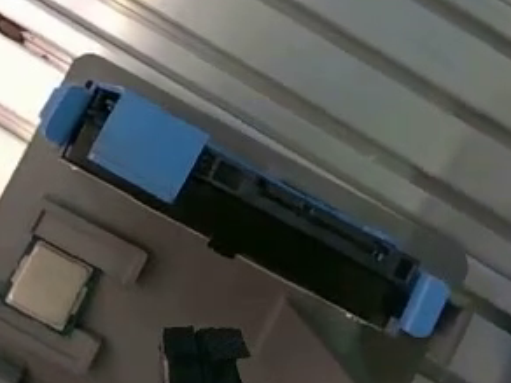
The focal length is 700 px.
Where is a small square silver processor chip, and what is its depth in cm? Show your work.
Location: (49, 278)
Endpoints: (31, 318), (66, 255)
Apparent size = √((66 - 31)² + (318 - 255)²) = 72 px
Actual size ≈ 3.2 cm
Depth = focal length × actual size / apparent size = 700 × 3.2 / 72 = 31.1 cm
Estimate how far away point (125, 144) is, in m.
0.185
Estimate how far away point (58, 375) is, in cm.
33.0
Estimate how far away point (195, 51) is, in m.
0.348
